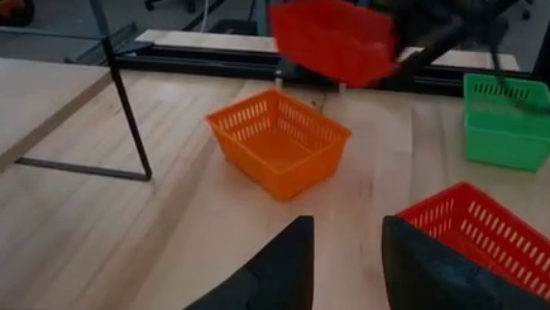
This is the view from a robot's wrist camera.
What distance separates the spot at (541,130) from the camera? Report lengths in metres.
0.522 metres.
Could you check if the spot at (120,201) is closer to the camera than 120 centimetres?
Yes.
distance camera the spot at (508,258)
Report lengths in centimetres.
37.8 centimetres.
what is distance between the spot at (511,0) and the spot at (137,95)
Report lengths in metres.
0.612 metres.
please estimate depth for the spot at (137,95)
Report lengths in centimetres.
72.7 centimetres.
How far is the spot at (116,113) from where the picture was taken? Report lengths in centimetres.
68.1 centimetres.
